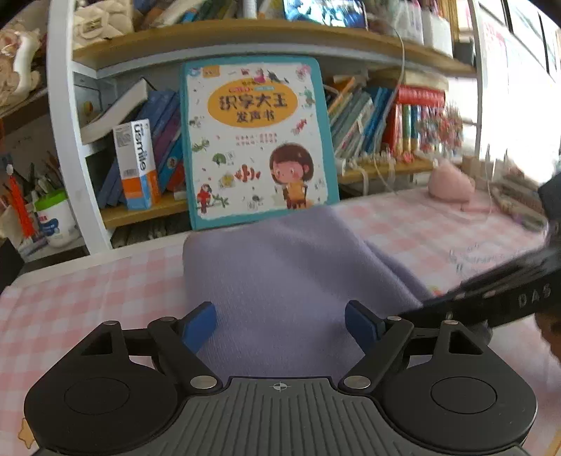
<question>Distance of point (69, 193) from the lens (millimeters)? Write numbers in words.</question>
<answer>Three hundred three millimetres</answer>
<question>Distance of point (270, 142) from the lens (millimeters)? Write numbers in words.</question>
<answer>Three hundred ninety-eight millimetres</answer>
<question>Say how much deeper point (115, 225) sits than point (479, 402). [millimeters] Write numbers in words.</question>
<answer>Three hundred thirty-one millimetres</answer>
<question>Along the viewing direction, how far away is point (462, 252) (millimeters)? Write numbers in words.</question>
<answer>Two hundred ninety-seven millimetres</answer>
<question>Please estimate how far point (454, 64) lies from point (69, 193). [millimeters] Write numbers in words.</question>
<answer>Eight hundred seventy-four millimetres</answer>
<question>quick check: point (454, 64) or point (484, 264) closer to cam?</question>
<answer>Point (484, 264)</answer>
